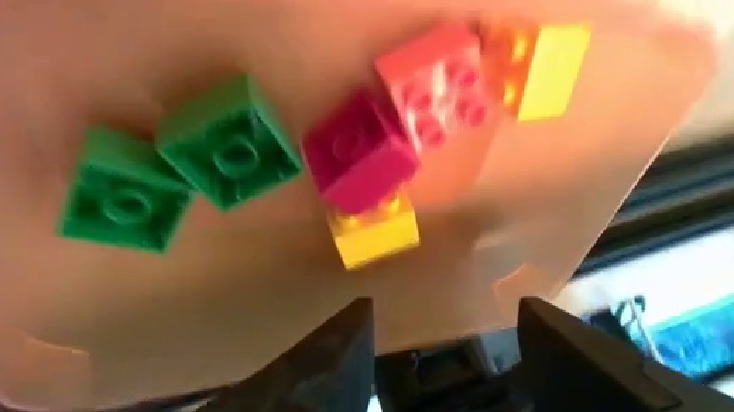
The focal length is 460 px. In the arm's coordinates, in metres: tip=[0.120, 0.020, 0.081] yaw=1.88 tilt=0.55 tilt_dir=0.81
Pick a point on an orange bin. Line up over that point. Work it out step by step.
Orange bin: pixel (172, 291)
Where the gripper would land: (385, 159)
Offset right in the image ~ -0.093 m
Offset up in the image ~ -0.067 m
Image right, in the arm's axes = (cos(yaw), sin(yaw)) = (cos(1.88), sin(1.88)) = (-0.304, 0.953)
Image up, in the arm's axes = (-sin(yaw), cos(yaw)) = (-0.953, -0.304)
Move = offset right * image right + offset up * image up = -0.093 * (-0.304, 0.953) + (-0.067) * (-0.953, -0.304) = (0.092, -0.068) m
Target = tip + move = (0.120, 0.020) + (0.092, -0.068) = (0.212, -0.048) m
Length of the move = sqrt(0.092**2 + (-0.068)**2) = 0.114 m
Lined up to begin with (within 0.02 m)? 0.114 >= 0.02, so no
